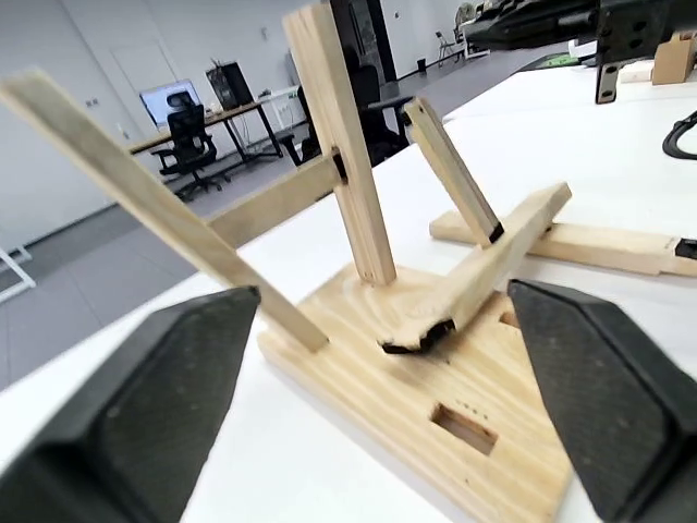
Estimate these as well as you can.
what is distance of the point at [442, 356] to the camera
(in m) No need to be exact.
Answer: approximately 0.23 m
Compared to the point at [82, 502], how much farther from the lens is the point at [591, 280], in m? No need to be exact.
Answer: approximately 0.21 m
Is the point at [526, 276] out past 0.12 m from the camera? (Y/N)
Answer: Y
